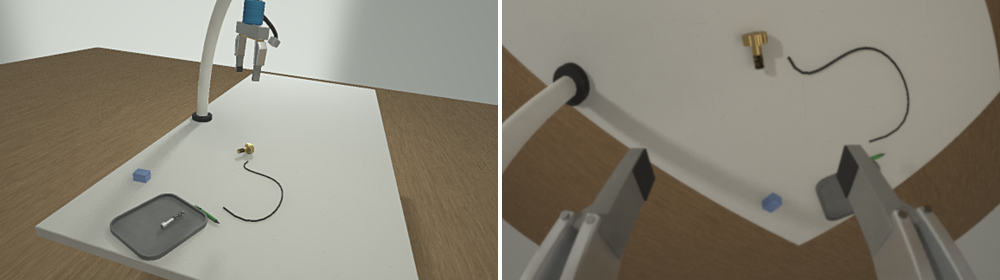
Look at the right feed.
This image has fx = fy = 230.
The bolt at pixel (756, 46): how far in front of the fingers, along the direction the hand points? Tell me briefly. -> About 24.9 cm.
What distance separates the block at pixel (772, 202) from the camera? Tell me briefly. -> It's roughly 52.2 cm from the lens.
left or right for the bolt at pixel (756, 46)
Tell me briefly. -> Hmm, right.
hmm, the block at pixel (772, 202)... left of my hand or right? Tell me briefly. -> Pretty sure it's right.
